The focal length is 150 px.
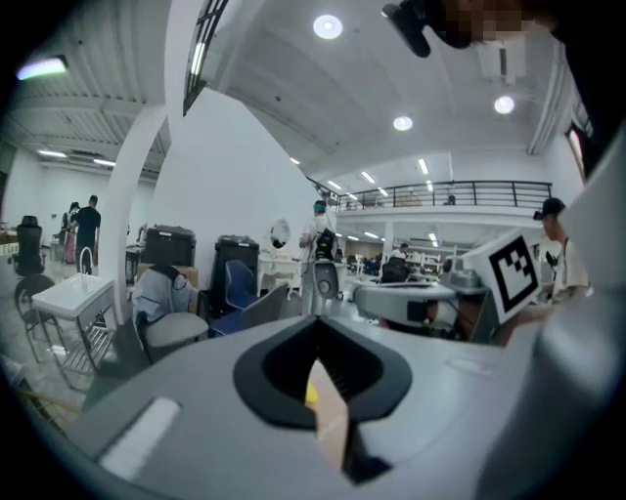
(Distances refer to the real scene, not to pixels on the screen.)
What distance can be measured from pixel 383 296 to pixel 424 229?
249.14 inches

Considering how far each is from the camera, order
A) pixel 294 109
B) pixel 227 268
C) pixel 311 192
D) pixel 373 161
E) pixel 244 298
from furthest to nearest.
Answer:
1. pixel 373 161
2. pixel 294 109
3. pixel 311 192
4. pixel 244 298
5. pixel 227 268

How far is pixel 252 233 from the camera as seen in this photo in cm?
257.5

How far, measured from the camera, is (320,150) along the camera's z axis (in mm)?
6400

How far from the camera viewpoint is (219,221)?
7.108ft

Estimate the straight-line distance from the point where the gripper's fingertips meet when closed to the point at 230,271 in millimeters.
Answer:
1455

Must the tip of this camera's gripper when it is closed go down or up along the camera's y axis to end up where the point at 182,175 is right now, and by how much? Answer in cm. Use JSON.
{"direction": "up", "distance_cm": 108.8}

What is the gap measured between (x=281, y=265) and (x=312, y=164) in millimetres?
6883

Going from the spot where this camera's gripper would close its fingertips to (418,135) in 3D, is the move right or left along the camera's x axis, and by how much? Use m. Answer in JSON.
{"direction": "right", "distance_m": 3.665}

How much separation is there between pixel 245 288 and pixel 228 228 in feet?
3.977

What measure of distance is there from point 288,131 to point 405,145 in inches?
185.88

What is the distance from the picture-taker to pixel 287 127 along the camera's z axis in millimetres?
5158

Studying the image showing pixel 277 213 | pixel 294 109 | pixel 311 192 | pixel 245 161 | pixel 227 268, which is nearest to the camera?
pixel 227 268

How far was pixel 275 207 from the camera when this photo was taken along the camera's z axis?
2.838 m

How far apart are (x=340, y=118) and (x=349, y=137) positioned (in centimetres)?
100.4

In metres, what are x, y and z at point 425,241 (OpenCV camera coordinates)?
(5.678, -0.074, 6.348)

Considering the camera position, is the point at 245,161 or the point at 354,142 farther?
the point at 354,142

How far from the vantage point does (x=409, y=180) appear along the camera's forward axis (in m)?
6.594

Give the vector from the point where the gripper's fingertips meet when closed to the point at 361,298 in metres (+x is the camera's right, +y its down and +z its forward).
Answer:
(0.055, 0.019, 0.071)

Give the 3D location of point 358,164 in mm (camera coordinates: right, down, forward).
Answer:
(2011, -3471, 5894)

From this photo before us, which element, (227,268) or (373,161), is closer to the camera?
(227,268)

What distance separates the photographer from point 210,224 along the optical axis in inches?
81.66

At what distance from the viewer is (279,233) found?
294.9cm

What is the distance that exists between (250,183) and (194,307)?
86.93 inches

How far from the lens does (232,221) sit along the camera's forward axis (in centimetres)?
230.6

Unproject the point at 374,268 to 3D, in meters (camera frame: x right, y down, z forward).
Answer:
(2.952, 1.201, 6.739)

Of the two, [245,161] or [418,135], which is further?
[418,135]
